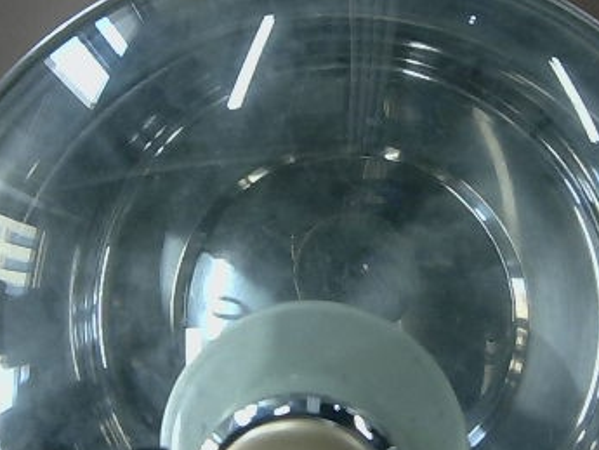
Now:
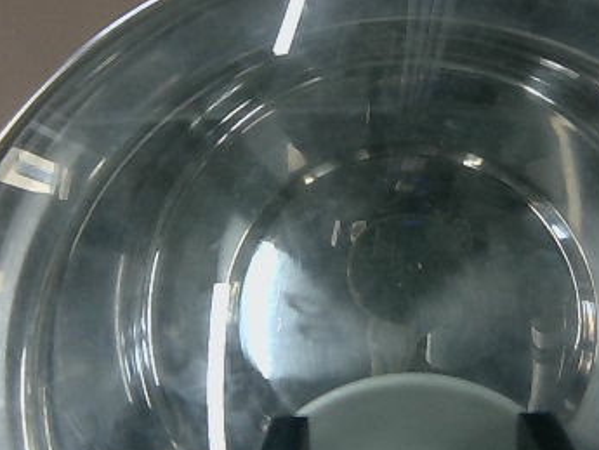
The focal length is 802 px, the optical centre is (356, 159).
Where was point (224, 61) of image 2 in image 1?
[160, 71]
